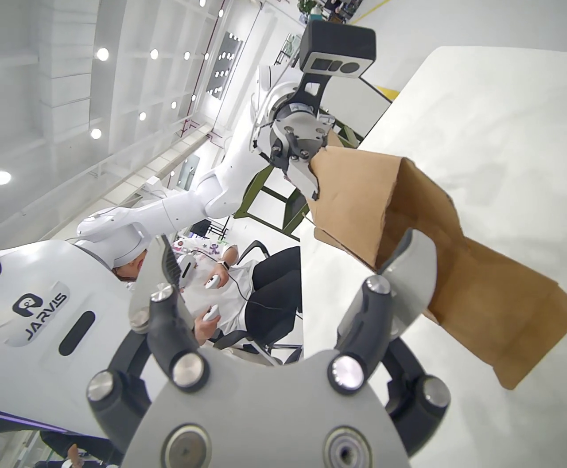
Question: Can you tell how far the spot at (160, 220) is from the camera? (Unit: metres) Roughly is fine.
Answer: Approx. 0.52 metres.

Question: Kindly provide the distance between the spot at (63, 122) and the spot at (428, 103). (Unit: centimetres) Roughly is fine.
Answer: Approx. 513 centimetres.

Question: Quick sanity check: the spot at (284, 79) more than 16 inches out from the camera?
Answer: No.

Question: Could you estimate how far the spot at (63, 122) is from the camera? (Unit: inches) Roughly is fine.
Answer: Approx. 130 inches.

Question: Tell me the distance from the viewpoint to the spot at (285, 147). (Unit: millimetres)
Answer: Approx. 241 millimetres.

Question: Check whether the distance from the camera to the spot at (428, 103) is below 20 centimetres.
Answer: No.

